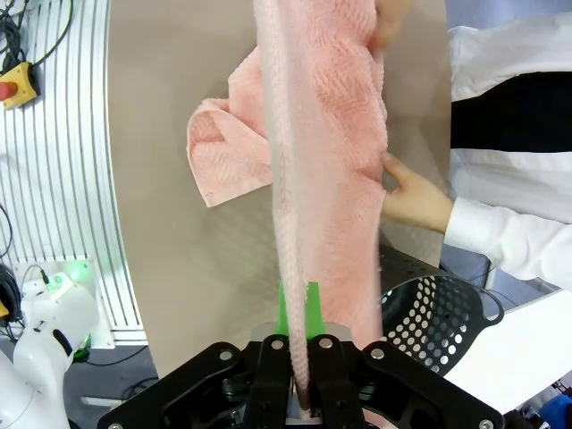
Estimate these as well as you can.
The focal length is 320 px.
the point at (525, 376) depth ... 89.4 cm
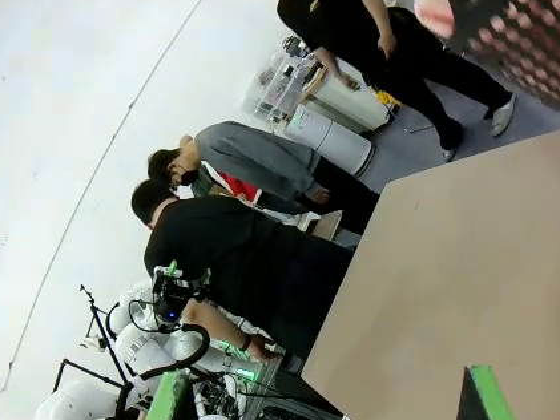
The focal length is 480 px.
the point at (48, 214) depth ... 350.9 cm
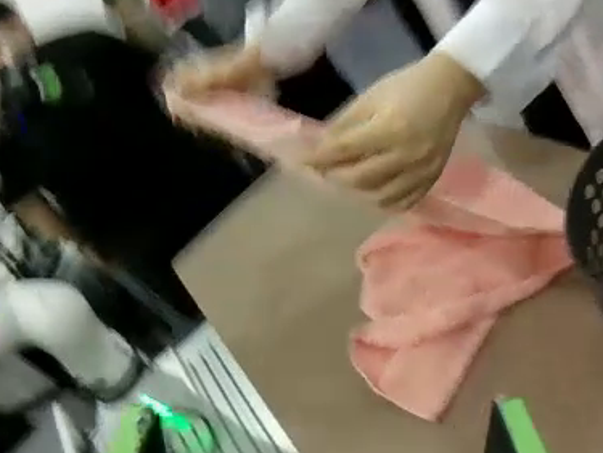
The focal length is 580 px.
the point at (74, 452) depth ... 113.5 cm
